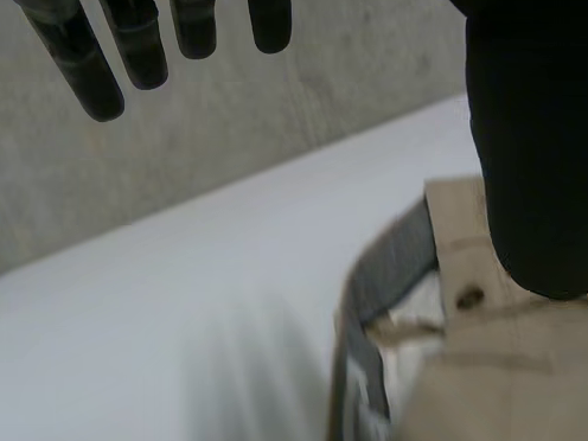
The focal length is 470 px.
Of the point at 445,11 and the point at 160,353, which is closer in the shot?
the point at 160,353

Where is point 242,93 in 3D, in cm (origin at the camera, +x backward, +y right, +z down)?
(-70.0, -7.8, -19.2)

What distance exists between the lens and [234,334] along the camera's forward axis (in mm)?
372

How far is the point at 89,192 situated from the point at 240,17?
1.121 ft

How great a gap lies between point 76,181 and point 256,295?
1.360ft

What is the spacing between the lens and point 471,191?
1.312ft

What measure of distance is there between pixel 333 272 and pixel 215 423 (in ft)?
0.547

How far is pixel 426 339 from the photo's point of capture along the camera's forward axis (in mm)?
311

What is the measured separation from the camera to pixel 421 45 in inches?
29.27

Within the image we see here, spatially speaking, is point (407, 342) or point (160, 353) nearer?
point (407, 342)

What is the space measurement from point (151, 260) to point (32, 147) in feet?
0.876

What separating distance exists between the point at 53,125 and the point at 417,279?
553 mm

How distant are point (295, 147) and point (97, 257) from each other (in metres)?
0.341

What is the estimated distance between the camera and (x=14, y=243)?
2.268 ft

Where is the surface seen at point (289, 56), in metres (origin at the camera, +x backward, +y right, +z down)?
(-0.698, -0.007, -0.247)

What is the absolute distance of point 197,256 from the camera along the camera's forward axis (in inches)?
20.85

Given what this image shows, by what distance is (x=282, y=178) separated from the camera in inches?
27.10

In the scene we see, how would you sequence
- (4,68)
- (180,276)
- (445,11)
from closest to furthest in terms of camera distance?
(180,276), (4,68), (445,11)

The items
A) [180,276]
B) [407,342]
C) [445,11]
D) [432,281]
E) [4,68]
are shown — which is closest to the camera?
[407,342]

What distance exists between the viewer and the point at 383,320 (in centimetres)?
33.1

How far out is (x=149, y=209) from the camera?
72.3 cm

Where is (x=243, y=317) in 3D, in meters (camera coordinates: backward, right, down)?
(-0.390, -0.042, 0.081)

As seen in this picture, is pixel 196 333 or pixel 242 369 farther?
pixel 196 333
